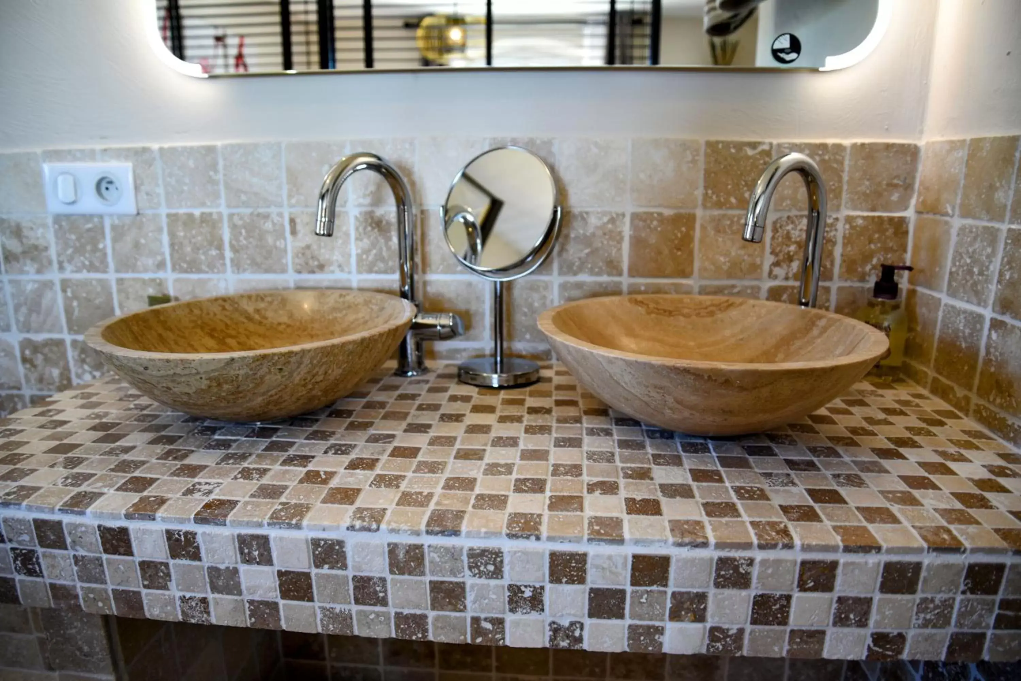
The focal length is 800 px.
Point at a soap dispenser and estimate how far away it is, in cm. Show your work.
Pixel: (887, 313)
Opposite edges: (884, 264), (890, 366)
Size in pixels = sqrt((890 - 884)^2 + (366 - 264)^2) = 102 px
Actual size: about 14.5 cm
Depth = focal length * actual size / size in pixels = 800 * 14.5 / 102 = 113.7 cm
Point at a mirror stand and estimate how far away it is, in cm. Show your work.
Pixel: (501, 242)
Opposite edges: (497, 387), (503, 148)
Size in pixels = sqrt((503 - 497)^2 + (387 - 148)^2) = 239 px
Actual size: about 35.0 cm
Depth = focal length * actual size / size in pixels = 800 * 35.0 / 239 = 117.2 cm
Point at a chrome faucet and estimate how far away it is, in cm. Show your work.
Pixel: (403, 250)
Opposite edges: (348, 156), (426, 371)
Size in pixels = sqrt((426 - 348)^2 + (371 - 156)^2) = 229 px
Actual size: about 33.1 cm
Depth = focal length * actual size / size in pixels = 800 * 33.1 / 229 = 115.6 cm
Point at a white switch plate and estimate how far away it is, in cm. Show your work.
Pixel: (90, 189)
Opposite edges: (45, 185), (134, 191)
Size in pixels = sqrt((134 - 45)^2 + (191 - 185)^2) = 89 px
Actual size: about 13.8 cm
Depth = focal length * actual size / size in pixels = 800 * 13.8 / 89 = 124.0 cm
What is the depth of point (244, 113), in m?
1.219
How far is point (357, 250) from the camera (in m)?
1.233
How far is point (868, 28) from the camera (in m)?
1.137
